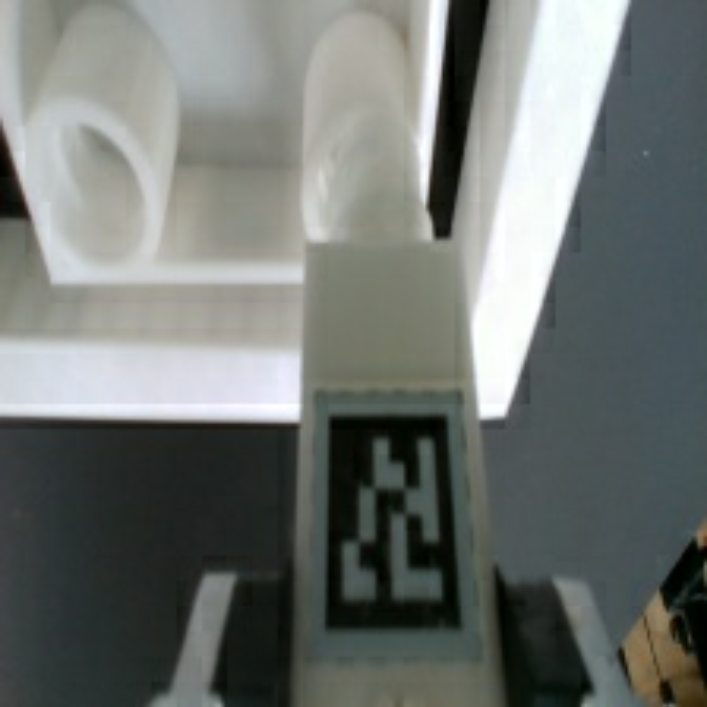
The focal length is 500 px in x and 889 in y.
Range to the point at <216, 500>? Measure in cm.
23.3 centimetres.
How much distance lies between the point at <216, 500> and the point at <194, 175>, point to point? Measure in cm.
10.8 centimetres.
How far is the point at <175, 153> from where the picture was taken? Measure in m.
0.143 metres.
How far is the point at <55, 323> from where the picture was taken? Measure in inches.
5.9 inches.
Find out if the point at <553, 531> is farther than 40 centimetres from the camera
No.
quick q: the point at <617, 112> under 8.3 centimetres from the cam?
No.
